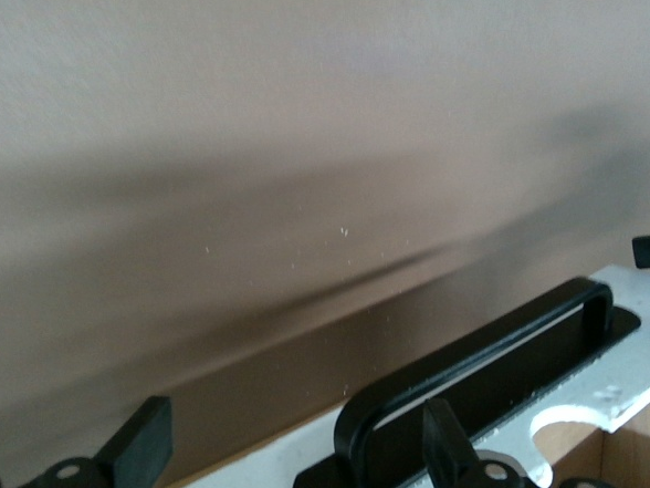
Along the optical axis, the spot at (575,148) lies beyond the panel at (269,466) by 221 mm.
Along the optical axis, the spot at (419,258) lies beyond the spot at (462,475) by 259 mm.
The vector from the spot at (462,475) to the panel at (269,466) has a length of 138 mm.
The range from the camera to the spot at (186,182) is 254 mm.
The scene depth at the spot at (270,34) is 258 mm.
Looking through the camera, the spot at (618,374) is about 235 mm away.
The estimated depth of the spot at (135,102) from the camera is 231 mm.
